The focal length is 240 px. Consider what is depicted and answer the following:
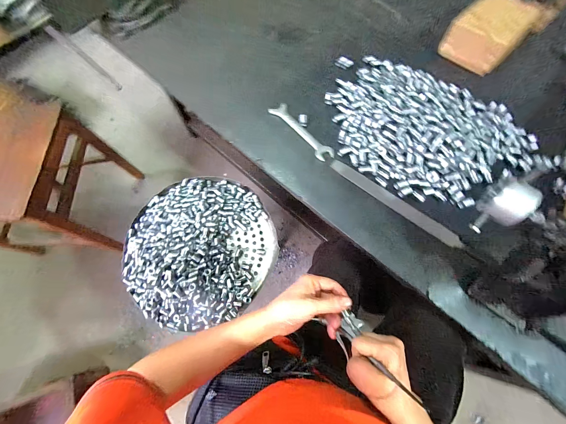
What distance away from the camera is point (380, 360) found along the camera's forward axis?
0.956 feet

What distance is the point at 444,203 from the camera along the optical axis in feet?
1.428

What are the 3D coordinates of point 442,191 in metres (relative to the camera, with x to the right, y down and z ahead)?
(0.284, -0.037, 0.435)

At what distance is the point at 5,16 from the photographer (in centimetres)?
139.9

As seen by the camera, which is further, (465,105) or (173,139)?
(173,139)

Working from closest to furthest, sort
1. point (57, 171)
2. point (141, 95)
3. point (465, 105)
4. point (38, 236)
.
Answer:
point (465, 105)
point (57, 171)
point (38, 236)
point (141, 95)

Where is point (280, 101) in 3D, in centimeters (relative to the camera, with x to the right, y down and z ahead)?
(-0.6, -24.6, 54.1)

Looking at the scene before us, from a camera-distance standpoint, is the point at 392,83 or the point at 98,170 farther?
the point at 98,170

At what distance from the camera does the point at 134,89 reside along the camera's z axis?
1.164m

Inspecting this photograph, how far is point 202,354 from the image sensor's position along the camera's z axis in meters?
0.320

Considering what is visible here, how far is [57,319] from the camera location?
1056 millimetres

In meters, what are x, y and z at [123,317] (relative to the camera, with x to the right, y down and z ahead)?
(-0.624, 0.413, 0.955)

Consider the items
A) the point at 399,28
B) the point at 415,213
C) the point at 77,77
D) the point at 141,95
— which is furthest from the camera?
the point at 77,77

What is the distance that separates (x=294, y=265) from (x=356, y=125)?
2.101ft

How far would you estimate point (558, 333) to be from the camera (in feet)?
1.168

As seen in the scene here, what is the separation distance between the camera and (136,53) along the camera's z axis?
0.687 metres

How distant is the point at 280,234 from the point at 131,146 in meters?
0.863

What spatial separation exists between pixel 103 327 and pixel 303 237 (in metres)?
0.960

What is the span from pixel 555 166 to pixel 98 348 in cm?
157.6

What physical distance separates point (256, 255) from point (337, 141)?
0.347 m

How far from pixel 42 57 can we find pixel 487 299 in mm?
2137

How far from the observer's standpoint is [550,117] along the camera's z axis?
53.1cm

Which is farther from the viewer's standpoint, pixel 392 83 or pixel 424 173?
pixel 392 83
